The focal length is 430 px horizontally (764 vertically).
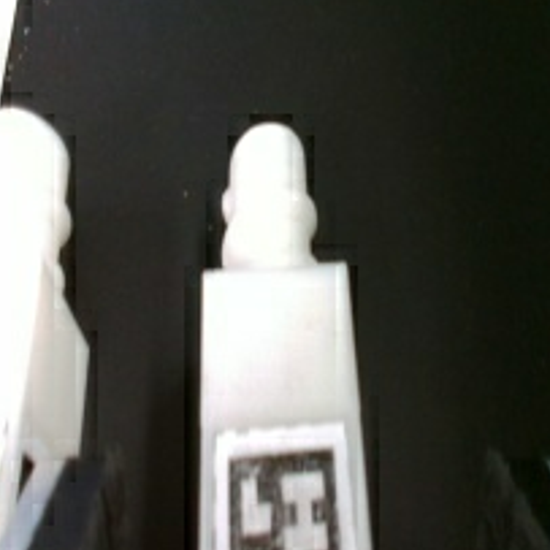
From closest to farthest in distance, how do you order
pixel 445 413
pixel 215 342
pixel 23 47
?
pixel 215 342, pixel 445 413, pixel 23 47

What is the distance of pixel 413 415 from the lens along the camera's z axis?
0.371 feet

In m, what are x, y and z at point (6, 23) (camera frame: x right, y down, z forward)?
(-0.088, -0.047, 0.140)

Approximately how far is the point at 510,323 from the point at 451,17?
0.07m

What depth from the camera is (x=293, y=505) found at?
0.251 ft

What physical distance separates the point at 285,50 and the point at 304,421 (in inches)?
3.39

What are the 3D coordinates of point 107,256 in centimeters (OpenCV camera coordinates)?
(-4.7, -0.3, 12.0)

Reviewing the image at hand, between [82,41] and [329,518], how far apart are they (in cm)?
11.8

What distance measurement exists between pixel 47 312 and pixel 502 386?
113mm

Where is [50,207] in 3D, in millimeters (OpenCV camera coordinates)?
(-53, -9, 101)

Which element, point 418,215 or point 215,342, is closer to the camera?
point 215,342

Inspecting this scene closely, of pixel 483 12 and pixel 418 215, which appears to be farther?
pixel 483 12

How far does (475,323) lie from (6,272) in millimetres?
116

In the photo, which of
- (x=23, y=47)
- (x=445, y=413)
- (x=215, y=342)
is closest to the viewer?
(x=215, y=342)

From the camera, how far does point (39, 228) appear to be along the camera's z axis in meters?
0.10

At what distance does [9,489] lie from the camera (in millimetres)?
77

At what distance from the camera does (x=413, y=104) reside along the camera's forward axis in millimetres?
141

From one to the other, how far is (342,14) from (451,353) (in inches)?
2.95

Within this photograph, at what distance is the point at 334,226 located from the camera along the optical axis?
12.7cm

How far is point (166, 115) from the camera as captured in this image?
13.4cm

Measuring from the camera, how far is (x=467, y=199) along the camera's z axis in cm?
13.2

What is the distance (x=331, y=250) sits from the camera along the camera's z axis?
0.12 metres

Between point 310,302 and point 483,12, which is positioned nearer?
point 310,302
